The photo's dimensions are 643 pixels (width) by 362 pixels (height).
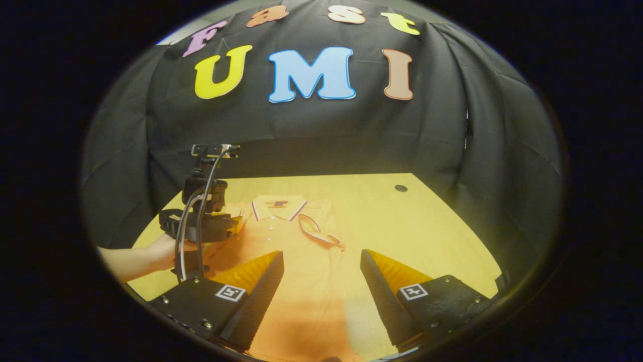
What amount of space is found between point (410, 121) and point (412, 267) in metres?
0.642

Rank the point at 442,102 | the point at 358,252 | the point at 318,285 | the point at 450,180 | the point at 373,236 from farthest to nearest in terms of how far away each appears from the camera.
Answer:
the point at 450,180 → the point at 442,102 → the point at 373,236 → the point at 358,252 → the point at 318,285

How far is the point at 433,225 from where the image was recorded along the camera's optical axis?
1.268 feet

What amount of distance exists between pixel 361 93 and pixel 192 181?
64.8cm

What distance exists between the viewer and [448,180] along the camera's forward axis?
0.616 metres

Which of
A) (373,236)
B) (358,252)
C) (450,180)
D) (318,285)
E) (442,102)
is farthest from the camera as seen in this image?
(450,180)

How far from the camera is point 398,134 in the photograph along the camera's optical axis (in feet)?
2.036

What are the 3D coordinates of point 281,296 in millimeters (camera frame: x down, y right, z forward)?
(245, -80, 233)

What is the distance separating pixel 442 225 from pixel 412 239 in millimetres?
135

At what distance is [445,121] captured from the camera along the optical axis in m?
0.510

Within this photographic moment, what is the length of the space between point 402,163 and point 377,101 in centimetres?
34.2

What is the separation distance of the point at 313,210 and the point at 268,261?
350 mm

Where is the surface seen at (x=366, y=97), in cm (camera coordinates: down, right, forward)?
(-40.1, 18.1, 54.2)

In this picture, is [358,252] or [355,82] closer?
[358,252]

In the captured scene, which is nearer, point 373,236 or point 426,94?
point 373,236

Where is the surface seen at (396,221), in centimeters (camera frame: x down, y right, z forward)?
(12.2, 21.8, 42.4)

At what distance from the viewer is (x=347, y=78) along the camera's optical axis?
50.0 cm

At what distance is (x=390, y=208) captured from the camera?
479mm

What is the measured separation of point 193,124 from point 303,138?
58.8 centimetres

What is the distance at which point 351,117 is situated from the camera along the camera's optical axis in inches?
23.16

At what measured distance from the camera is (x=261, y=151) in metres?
0.648

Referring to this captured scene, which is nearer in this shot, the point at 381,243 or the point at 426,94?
the point at 381,243

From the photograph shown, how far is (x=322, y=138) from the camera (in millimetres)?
631
